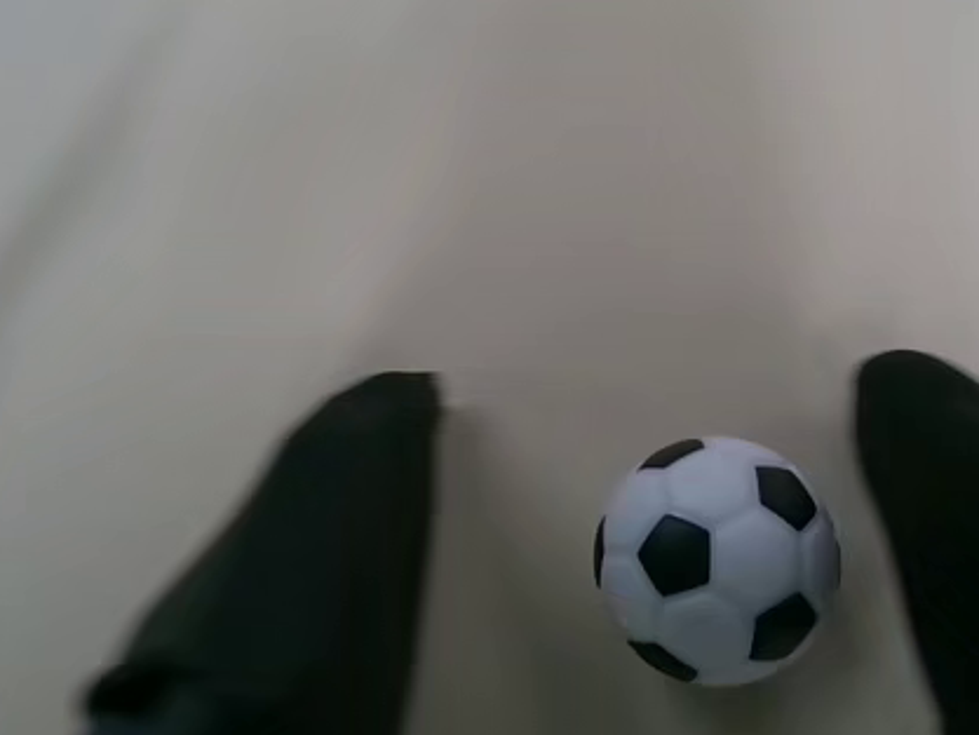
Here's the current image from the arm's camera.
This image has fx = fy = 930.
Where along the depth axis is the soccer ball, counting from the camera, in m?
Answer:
0.082
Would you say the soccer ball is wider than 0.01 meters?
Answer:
Yes.
